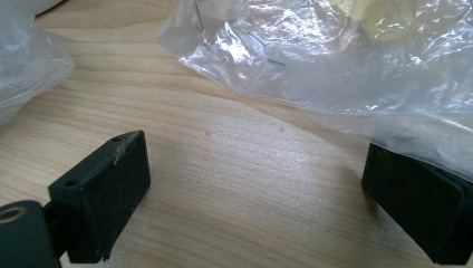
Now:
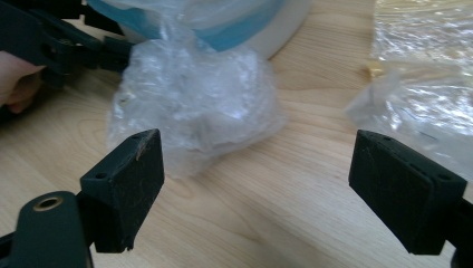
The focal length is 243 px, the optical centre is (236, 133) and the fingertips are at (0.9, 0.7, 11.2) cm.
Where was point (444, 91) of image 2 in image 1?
[290, 3]
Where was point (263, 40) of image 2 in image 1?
out of view
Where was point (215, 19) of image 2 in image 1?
out of view
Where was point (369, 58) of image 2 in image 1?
out of view
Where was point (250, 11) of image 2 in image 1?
out of view
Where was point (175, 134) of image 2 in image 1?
out of view
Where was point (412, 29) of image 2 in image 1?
out of view
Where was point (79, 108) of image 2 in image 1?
out of view
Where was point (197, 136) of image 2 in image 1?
out of view
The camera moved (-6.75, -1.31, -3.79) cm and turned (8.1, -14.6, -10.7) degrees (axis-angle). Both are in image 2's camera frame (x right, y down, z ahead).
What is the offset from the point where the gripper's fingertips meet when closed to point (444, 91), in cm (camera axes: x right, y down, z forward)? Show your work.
In image 1: (290, 3)
Lens distortion: small
Corrected for the turn = (290, 3) rotated by (-8.1, 14.6, 10.7) degrees = (376, 52)
Disparity in x = 376 − 444 = -68 px
Pixels from centre = 376 − 236 = 140 px
Depth = (focal length × move right − pixels from centre × move ahead) / disparity = (243 × (-6.75) − 140 × (-3.79)) / (-68) = (-1640.25 − (-530.6)) / (-68) = -1109.65 / (-68) = 16.3 cm
Right of the camera ≈ 14.1 cm
Down from the camera ≈ -2.9 cm
From the fingertips = (right, down, depth) − fingertips = (14.1, -2.9, 16.3) − (0.9, 0.7, 11.2) = (13.2, -3.6, 5.1) cm
Is that point where the fingertips would close? no
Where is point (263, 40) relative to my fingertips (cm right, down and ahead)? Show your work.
In image 1: out of view, so can't triangulate
Depth by eye ≈ 18.8 cm
Right of the camera = (x − centre x) × depth / focal length = (263 − 236) × 18.8 / 243 = 2.1 cm
Down from the camera = (y − centre y) × depth / focal length = (40 − 133) × 18.8 / 243 = -7.2 cm
From the fingertips = (right, down, depth) − fingertips = (2.1, -7.2, 18.8) − (0.9, 0.7, 11.2) = (1.2, -7.9, 7.6) cm
Is that point where the fingertips would close? no
